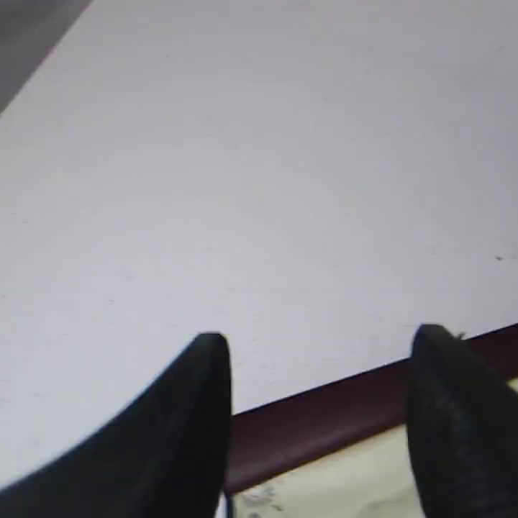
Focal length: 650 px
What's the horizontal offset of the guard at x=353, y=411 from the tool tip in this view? right: 2.0 centimeters
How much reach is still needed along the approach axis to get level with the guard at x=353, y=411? 11.4 centimeters
